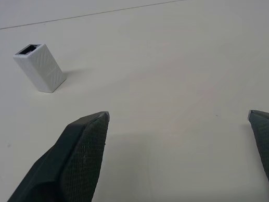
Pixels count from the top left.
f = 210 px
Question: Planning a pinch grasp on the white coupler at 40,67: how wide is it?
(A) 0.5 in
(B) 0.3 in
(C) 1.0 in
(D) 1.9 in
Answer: C

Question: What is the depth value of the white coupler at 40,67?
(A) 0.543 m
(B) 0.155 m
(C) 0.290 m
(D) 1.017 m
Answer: B

